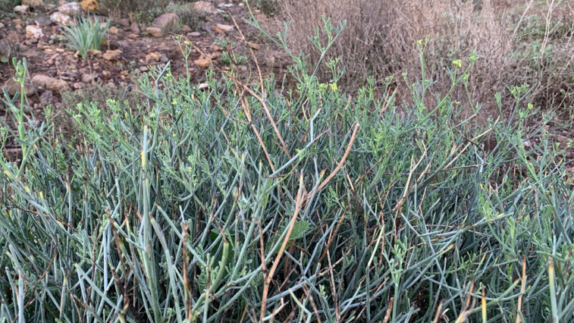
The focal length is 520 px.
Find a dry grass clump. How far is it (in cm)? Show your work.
Pixel: (399, 24)
Edges: (283, 4), (510, 45)
Size in pixels = √((510 - 283)² + (45 - 4)²) = 231 px
Physical size ≈ 144.4 cm
Distance from the camera = focal length × physical size / size in pixels = 520 × 144.4 / 231 = 325.1 cm
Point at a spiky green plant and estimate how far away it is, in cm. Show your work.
Pixel: (85, 35)
Edges: (67, 39), (108, 28)
Size in pixels = √((108 - 67)² + (39 - 28)²) = 42 px
Physical size ≈ 28.3 cm
Distance from the camera = focal length × physical size / size in pixels = 520 × 28.3 / 42 = 350.4 cm
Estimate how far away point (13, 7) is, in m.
4.070
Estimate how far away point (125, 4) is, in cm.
433.2
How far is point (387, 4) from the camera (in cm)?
348.4
